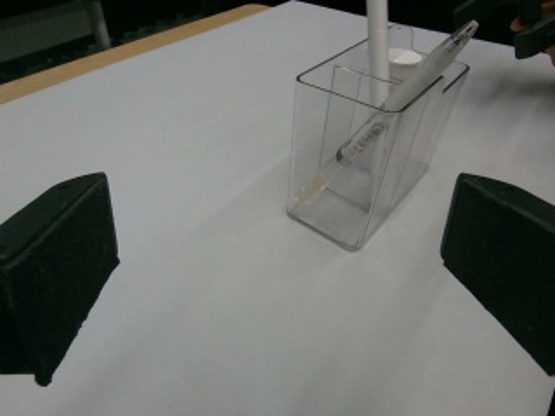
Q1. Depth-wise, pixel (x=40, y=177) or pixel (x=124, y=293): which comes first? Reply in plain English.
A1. Pixel (x=124, y=293), it seems.

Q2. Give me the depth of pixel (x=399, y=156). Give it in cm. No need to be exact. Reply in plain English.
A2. Its depth is about 22 centimeters.

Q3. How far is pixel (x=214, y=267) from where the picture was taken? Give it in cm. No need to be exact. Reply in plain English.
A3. 23 centimeters, roughly.

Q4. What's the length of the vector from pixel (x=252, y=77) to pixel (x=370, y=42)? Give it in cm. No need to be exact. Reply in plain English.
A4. I get 22 centimeters.

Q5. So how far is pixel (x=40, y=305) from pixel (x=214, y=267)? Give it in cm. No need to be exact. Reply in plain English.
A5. Close to 17 centimeters.

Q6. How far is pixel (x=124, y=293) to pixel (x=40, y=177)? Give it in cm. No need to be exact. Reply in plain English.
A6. It's about 15 centimeters.

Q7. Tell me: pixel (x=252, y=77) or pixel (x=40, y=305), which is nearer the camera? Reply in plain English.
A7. Looks like pixel (x=40, y=305).

